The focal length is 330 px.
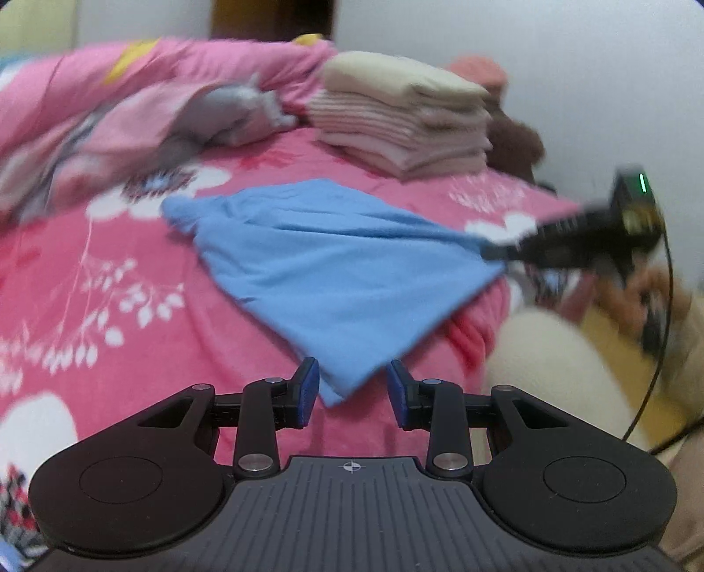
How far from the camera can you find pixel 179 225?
12.03 inches

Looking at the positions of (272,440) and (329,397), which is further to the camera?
(329,397)

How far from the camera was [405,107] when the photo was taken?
46.0 centimetres

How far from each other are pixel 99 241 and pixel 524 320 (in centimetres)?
48.2

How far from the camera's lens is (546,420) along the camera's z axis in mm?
76

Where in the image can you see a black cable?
(666,330)

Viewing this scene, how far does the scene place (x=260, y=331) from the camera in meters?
0.230

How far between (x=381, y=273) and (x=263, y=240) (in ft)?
0.341

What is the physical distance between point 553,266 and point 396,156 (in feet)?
1.062

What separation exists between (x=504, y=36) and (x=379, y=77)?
1.200 metres

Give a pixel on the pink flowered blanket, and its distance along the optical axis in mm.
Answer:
(110,264), 282 mm

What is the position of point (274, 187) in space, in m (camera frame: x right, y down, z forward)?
(-0.102, -0.133, 0.413)

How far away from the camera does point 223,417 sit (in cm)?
9.3

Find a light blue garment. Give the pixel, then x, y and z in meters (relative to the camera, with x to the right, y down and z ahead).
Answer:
(339, 269), at (-0.011, -0.016, 0.269)

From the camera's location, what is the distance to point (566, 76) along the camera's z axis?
0.957m

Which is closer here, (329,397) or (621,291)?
(329,397)

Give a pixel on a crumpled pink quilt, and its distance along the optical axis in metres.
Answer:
(132, 115), 0.420 metres

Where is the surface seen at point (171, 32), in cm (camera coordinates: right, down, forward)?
(-136.4, -194.1, 164.0)

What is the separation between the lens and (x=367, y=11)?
1511 mm

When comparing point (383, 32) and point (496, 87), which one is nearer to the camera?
point (496, 87)

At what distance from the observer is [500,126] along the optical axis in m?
0.685
